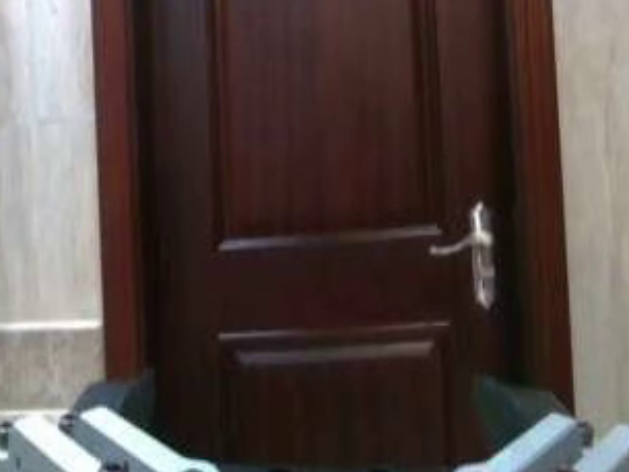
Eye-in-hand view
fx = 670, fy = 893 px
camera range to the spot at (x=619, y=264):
1.15 m
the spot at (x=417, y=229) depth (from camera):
1.26 m
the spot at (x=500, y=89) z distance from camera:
1.23 m
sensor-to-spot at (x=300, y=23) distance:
1.26 m
